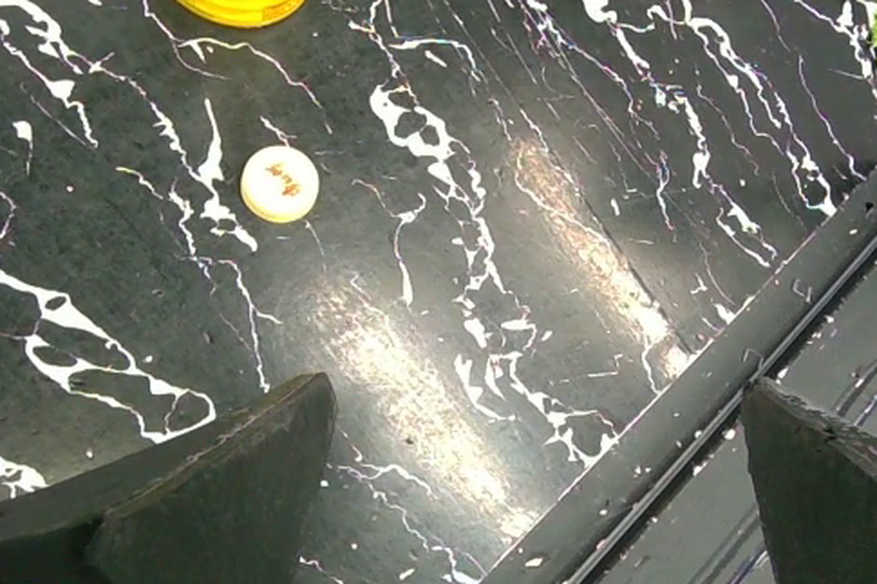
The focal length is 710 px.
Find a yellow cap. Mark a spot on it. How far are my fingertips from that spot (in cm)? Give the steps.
Where the fingertips would meet: at (532, 391), depth ≈ 14.9 cm
Yellow cap: at (279, 176), depth ≈ 28.6 cm
Forward = object depth − fingertip depth = 28.6 − 14.9 = 13.7 cm
Right of the fingertips ≈ -10.5 cm
Down from the fingertips ≈ -6.9 cm
Straight-line distance = √(forward² + right² + down²) = √(13.7² + (-10.5)² + (-6.9)²) = 18.6 cm
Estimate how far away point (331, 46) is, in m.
0.312
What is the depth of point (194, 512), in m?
0.092
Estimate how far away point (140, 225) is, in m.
0.274
